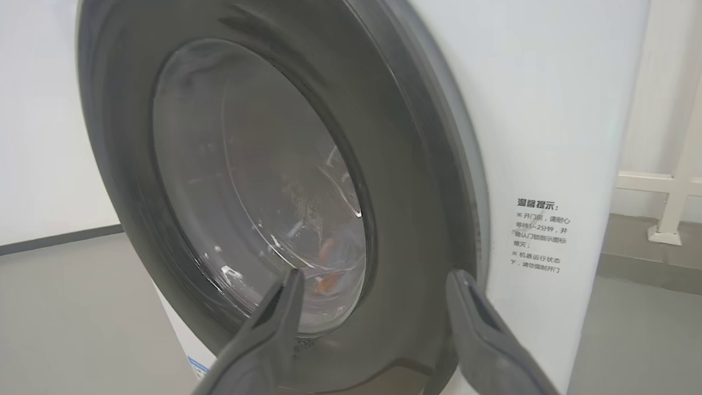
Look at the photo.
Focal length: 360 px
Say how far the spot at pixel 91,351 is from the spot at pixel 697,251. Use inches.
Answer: Around 62 inches
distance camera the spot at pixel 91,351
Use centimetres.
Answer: Around 90 centimetres
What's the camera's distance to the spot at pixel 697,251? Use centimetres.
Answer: Around 86 centimetres
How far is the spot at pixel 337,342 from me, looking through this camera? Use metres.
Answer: Around 0.34 metres
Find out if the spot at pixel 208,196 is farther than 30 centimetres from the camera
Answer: Yes
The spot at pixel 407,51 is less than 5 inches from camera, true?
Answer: No
